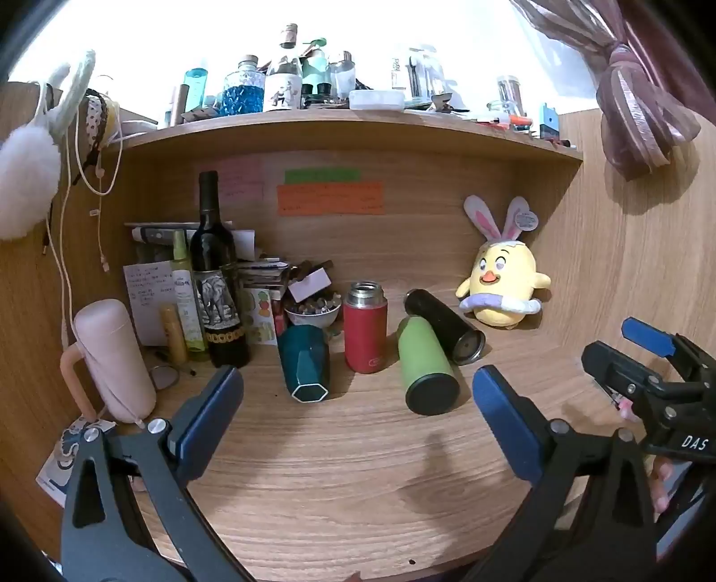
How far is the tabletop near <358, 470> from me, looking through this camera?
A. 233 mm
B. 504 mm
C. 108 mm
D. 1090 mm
A.
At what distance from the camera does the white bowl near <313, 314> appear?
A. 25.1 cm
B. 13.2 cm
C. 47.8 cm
C.
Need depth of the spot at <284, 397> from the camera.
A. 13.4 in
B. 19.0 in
A.
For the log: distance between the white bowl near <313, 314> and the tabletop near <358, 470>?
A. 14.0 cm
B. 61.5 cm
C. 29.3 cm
C.
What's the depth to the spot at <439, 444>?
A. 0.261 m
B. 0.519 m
A.
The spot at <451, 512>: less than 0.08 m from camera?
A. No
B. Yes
A.
